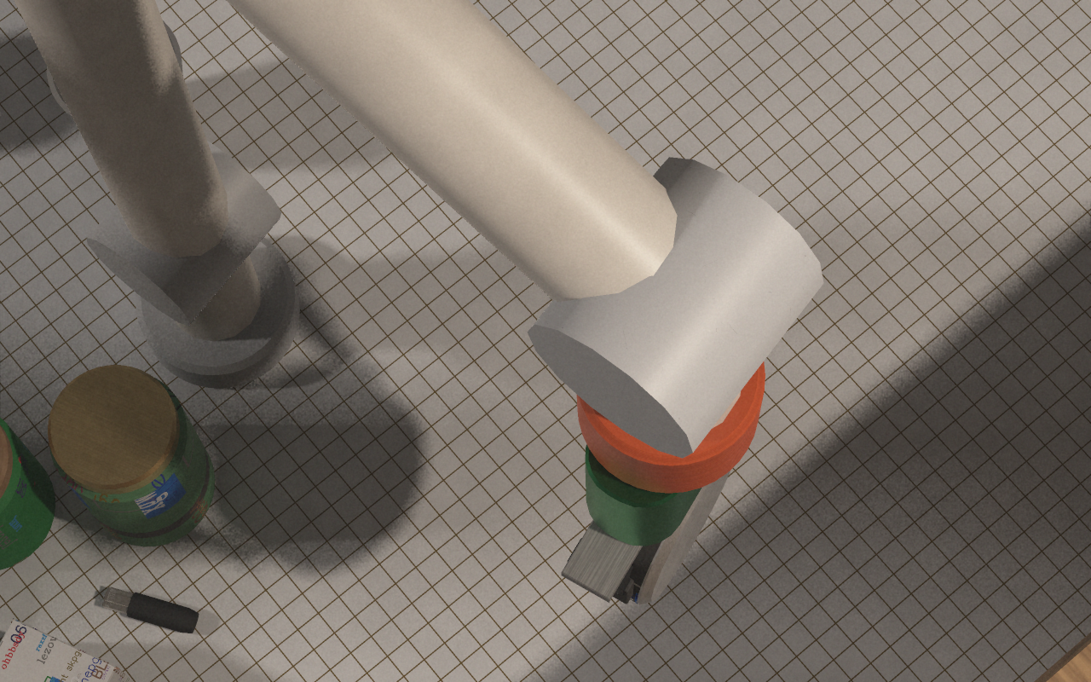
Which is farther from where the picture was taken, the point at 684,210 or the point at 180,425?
the point at 180,425

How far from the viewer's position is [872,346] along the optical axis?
1.401 metres

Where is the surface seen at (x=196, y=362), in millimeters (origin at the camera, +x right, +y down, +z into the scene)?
(-200, 12, 1363)

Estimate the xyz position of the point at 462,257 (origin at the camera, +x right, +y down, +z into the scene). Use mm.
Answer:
(-50, -50, 1418)

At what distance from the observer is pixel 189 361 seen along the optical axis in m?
1.363

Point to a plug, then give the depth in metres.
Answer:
(151,609), 1.344 metres

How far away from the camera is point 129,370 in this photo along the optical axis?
4.124 feet

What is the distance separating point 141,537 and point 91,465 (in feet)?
0.350

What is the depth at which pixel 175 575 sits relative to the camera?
1.362 metres

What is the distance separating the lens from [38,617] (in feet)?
4.445

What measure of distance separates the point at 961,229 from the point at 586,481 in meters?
0.547

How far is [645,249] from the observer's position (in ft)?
2.581

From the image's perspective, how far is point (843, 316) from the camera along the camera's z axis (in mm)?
1407

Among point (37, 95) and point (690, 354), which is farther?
point (37, 95)

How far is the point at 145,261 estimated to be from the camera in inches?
48.09

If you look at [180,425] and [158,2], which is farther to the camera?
[158,2]

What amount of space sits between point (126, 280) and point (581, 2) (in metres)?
0.359

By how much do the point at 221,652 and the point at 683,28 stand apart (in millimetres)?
470
